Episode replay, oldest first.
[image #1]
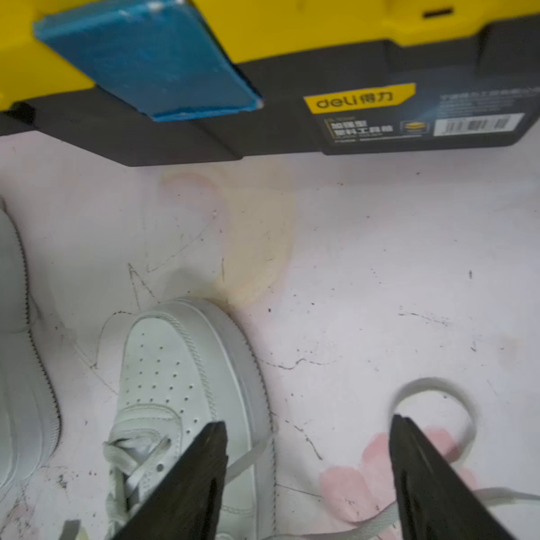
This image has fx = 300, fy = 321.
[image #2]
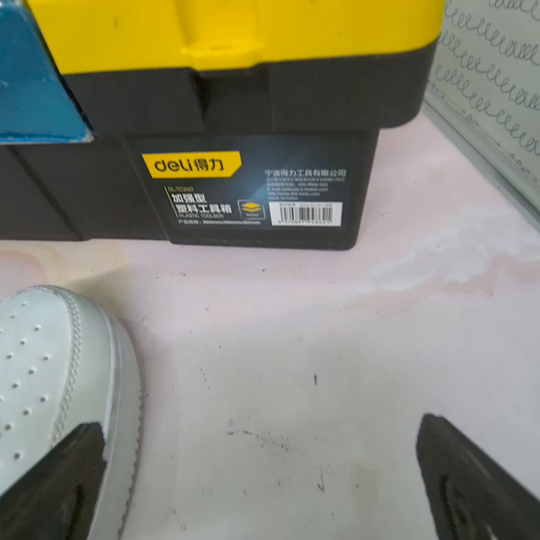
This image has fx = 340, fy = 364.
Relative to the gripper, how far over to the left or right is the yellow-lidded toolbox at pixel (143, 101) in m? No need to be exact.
0.05 to the left
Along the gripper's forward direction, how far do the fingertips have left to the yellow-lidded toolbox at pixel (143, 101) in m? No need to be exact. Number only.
0.09
